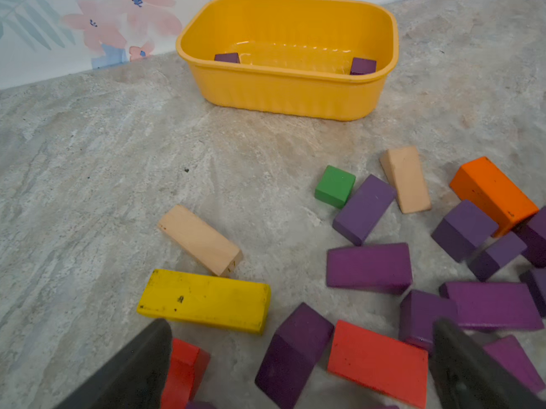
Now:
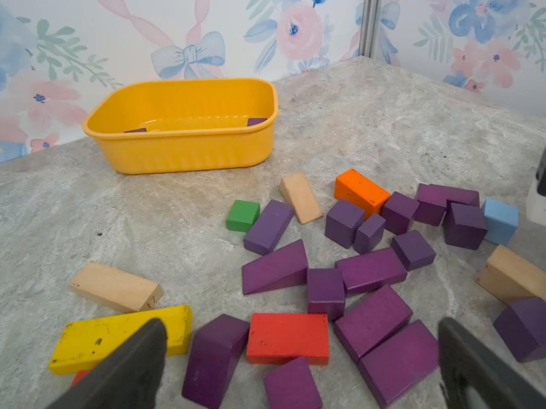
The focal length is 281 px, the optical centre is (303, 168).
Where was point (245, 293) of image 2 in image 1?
[329, 284]
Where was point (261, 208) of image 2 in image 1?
[357, 181]
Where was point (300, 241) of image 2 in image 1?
[405, 245]
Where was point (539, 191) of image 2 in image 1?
moved
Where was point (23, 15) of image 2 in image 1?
out of view
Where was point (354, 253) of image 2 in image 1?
[468, 272]
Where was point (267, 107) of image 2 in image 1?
[380, 47]
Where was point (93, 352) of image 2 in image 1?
[175, 309]
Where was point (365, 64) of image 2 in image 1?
out of view
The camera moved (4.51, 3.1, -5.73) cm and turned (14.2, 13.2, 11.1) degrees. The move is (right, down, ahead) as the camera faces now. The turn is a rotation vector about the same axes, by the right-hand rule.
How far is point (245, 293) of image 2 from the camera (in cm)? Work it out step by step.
Match in image 1: (329, 284)
Lens distortion: small, but non-square pixels can throw off triangulation
Depth by eye ≈ 24.8 cm
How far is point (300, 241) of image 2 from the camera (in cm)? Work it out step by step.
Match in image 1: (405, 245)
Lens distortion: small
Corrected for the turn = (405, 245) rotated by (-14.2, -13.2, -11.1) degrees = (362, 303)
Parallax in x = 362 - 300 = 62 px
Pixels from centre = 362 - 303 = 59 px
Depth = (focal length × move right - pixels from centre × move ahead) / parallax = (281 × 4.51 - 59 × (-5.73)) / 62 = (1267.31 - (-338.07)) / 62 = 1605.38 / 62 = 25.9 cm
